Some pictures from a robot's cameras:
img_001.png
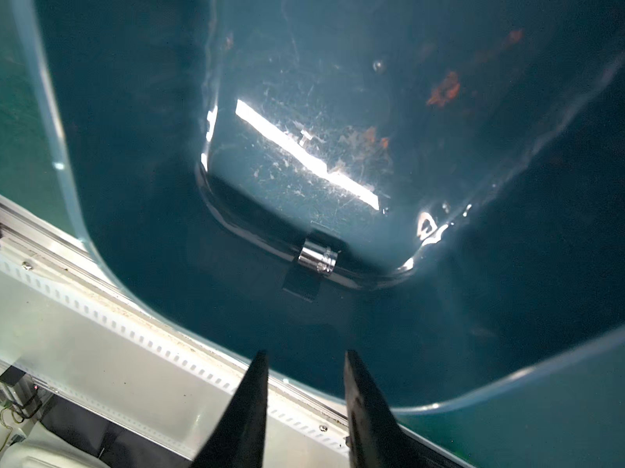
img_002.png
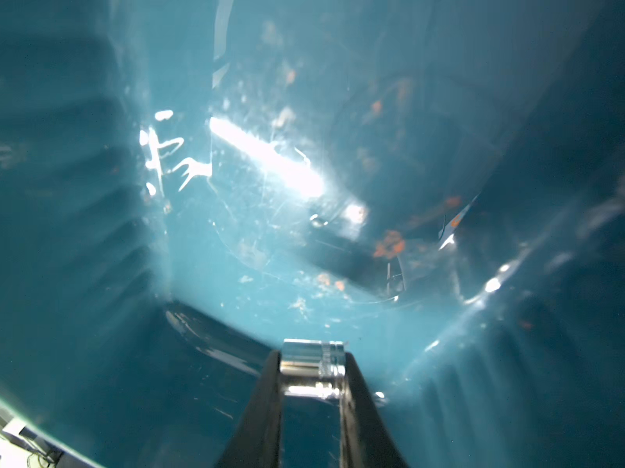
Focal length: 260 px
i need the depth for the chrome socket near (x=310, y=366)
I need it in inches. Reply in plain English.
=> The scene depth at the chrome socket near (x=310, y=366) is 3.4 in.
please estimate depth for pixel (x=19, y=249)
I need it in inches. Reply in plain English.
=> The camera is separated from pixel (x=19, y=249) by 2.7 in.
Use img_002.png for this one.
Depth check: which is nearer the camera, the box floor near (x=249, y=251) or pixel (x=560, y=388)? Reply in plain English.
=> Weighing the box floor near (x=249, y=251) against pixel (x=560, y=388) for camera distance, the nearer is pixel (x=560, y=388).
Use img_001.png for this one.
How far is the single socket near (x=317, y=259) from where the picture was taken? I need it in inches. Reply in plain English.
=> The camera is separated from the single socket near (x=317, y=259) by 5.9 in.
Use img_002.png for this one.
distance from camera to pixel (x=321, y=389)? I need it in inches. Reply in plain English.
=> Pixel (x=321, y=389) is at a depth of 3.4 in.
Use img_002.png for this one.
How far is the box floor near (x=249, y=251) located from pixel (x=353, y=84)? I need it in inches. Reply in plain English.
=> Measured in 3D, the distance from the box floor near (x=249, y=251) to pixel (x=353, y=84) is 2.8 in.
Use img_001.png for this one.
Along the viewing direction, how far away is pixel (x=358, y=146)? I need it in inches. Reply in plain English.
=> Judging by eye, pixel (x=358, y=146) is 4.8 in from the camera.
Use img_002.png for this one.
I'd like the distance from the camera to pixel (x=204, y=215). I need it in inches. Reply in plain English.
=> The camera's distance to pixel (x=204, y=215) comes out to 4.1 in.
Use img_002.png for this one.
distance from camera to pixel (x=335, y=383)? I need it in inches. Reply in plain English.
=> Pixel (x=335, y=383) is at a depth of 3.4 in.
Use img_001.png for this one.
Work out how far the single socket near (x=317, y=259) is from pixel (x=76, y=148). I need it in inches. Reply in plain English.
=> Going straight from the single socket near (x=317, y=259) to pixel (x=76, y=148) covers 4.4 in.
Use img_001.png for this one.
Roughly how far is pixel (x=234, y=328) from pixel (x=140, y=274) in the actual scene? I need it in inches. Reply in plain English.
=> The real-world distance between pixel (x=234, y=328) and pixel (x=140, y=274) is approximately 1.9 in.
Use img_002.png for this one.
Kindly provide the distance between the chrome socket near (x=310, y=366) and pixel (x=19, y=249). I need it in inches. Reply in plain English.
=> The distance of the chrome socket near (x=310, y=366) from pixel (x=19, y=249) is about 3.6 in.
